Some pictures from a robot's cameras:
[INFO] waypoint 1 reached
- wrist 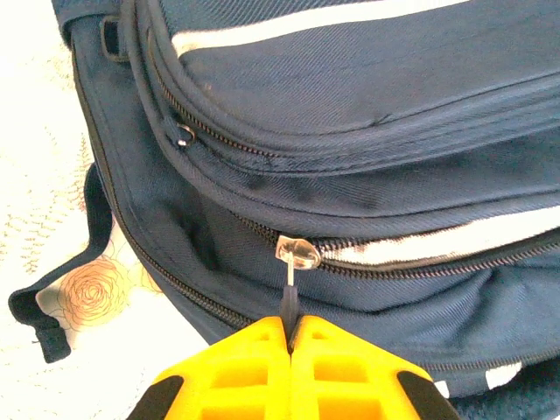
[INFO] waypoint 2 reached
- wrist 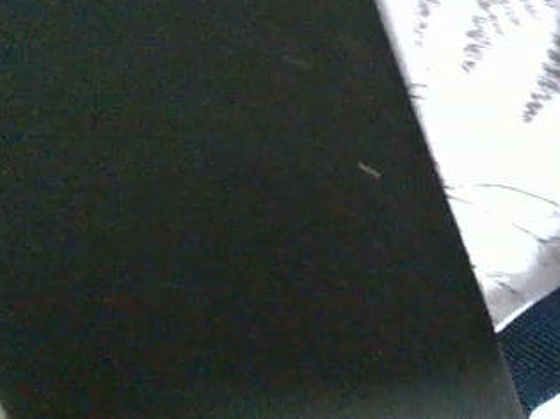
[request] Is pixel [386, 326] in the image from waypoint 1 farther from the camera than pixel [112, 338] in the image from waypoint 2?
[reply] Yes.
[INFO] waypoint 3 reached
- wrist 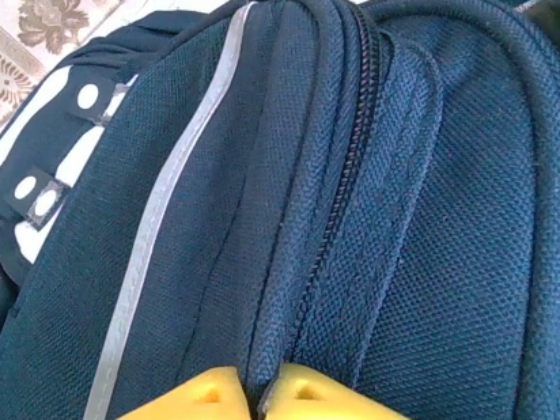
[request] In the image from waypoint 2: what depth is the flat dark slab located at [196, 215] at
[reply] 4.0 inches.
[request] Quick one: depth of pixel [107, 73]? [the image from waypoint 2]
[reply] 3.9 inches.
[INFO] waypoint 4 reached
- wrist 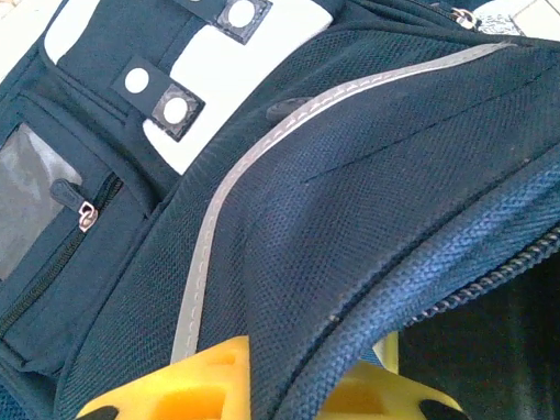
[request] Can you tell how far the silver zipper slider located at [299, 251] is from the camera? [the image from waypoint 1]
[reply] 4.5 inches.
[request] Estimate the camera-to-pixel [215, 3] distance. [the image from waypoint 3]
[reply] 16.9 inches.
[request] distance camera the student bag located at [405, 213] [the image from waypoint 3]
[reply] 4.3 inches.
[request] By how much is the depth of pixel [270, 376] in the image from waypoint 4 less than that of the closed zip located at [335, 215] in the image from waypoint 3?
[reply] 1.6 inches.
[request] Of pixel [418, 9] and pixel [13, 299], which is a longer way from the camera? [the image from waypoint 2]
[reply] Pixel [418, 9].
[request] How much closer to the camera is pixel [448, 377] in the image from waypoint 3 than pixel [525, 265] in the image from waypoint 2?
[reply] 2.1 inches.
